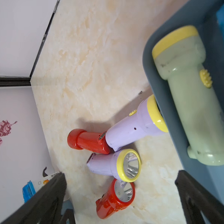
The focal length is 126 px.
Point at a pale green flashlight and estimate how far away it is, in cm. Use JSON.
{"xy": [192, 104], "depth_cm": 11.9}
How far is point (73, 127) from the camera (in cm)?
37.5
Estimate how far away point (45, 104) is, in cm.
51.4
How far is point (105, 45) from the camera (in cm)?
24.0
